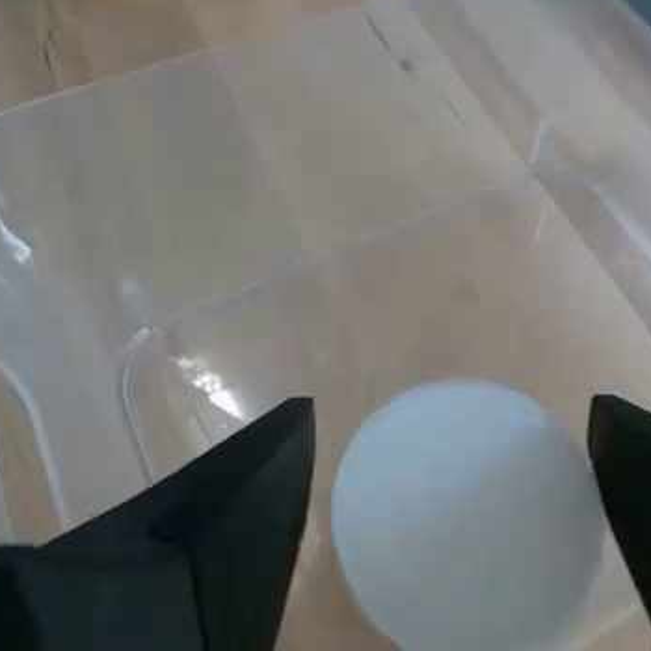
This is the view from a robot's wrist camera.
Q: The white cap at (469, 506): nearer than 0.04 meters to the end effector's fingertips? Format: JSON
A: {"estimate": true}
